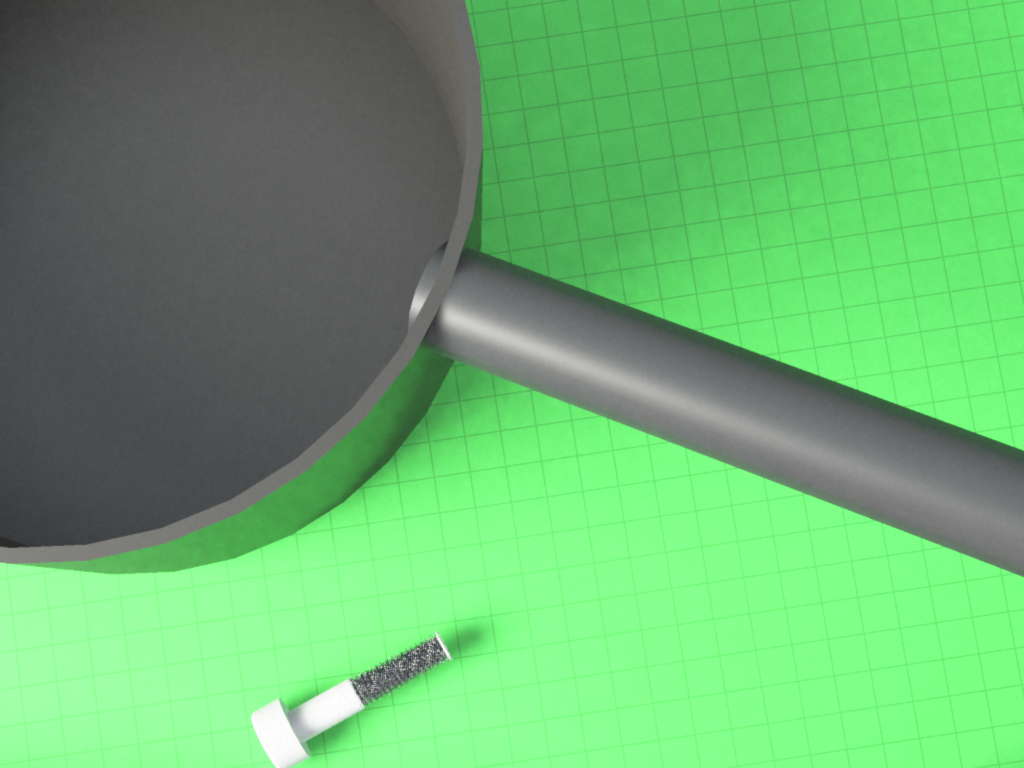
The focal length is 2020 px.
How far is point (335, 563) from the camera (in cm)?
47.3
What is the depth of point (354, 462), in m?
0.427
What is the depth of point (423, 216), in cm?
48.0
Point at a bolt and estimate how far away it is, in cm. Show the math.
Location: (339, 702)
Endpoints: (263, 744), (445, 645)
Apparent size = √((445 − 263)² + (744 − 645)²) = 207 px
Real size ≈ 4.6 cm
Depth = focal length × real size / apparent size = 2020 × 4.6 / 207 = 44.9 cm
